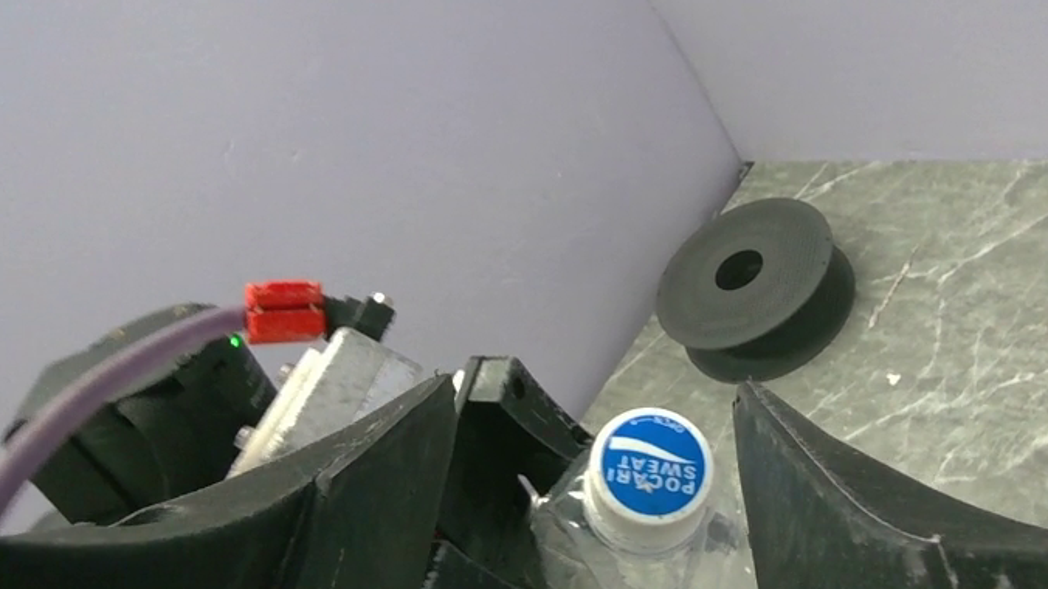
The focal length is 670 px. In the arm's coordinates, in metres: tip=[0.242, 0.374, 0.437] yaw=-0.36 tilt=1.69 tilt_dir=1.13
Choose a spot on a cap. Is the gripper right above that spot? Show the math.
Cap: pixel (651, 461)
Spot straight below the gripper: (636, 436)
Offset right in the picture ~ 0.002 m
Offset up in the picture ~ -0.005 m
Picture right, in the arm's axes = (cos(yaw), sin(yaw)) = (cos(-0.36), sin(-0.36)) = (0.936, -0.352)
Picture up, in the arm's axes = (-sin(yaw), cos(yaw)) = (0.352, 0.936)
Move = offset right * picture right + offset up * picture up = 0.002 * (0.936, -0.352) + (-0.005) * (0.352, 0.936) = (0.000, -0.005) m
Target = tip + move = (0.242, 0.374) + (0.000, -0.005) = (0.242, 0.369) m
Length of the move = sqrt(0.000**2 + (-0.005)**2) = 0.005 m
Lined up (within 0.02 m)? 0.005 < 0.02, so yes
